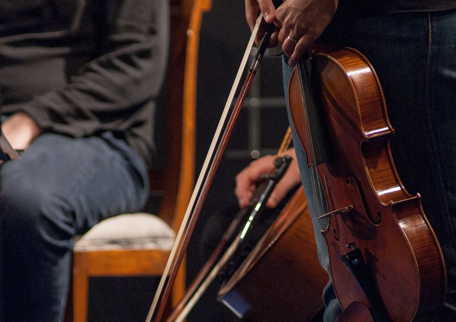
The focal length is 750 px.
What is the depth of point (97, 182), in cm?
114.2
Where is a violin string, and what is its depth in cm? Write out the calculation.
Position in the image: (312, 155)
Endpoints: (298, 62), (337, 253)
Span in pixels = √((337 − 298)² + (253 − 62)²) = 195 px
Actual span ≈ 24.3 cm
Depth = focal length × actual span ÷ span in pixels = 750 × 24.3 ÷ 195 = 93.5 cm
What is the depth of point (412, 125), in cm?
86.3
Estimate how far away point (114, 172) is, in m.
1.177
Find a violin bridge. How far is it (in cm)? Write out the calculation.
Position in the image: (337, 212)
Endpoints: (318, 218), (352, 207)
Span in pixels = √((352 − 318)² + (218 − 207)²) = 36 px
Actual span ≈ 4.2 cm
Depth = focal length × actual span ÷ span in pixels = 750 × 4.2 ÷ 36 = 87.5 cm
